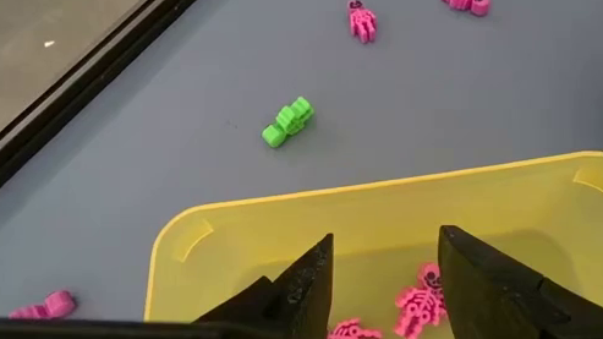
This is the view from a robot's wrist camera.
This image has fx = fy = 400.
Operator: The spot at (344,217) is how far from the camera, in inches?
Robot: 6.7 in
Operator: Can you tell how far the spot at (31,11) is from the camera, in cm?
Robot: 170.7 cm
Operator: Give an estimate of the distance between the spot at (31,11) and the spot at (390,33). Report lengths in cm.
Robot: 191.4 cm
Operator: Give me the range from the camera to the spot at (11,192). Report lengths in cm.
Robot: 27.4 cm
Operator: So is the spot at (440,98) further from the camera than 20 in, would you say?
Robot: no
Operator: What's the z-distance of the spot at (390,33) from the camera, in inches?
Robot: 10.7 in
